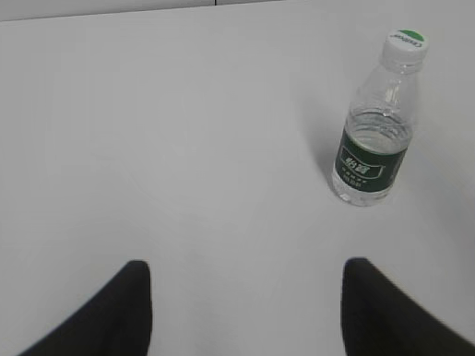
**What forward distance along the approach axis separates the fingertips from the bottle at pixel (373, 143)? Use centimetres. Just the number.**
26.5

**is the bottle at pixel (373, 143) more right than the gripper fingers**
yes

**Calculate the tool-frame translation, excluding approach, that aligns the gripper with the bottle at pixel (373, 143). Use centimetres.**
right: 10.9, down: 4.8

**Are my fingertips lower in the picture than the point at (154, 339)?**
no

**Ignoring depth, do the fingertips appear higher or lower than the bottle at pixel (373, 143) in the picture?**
lower

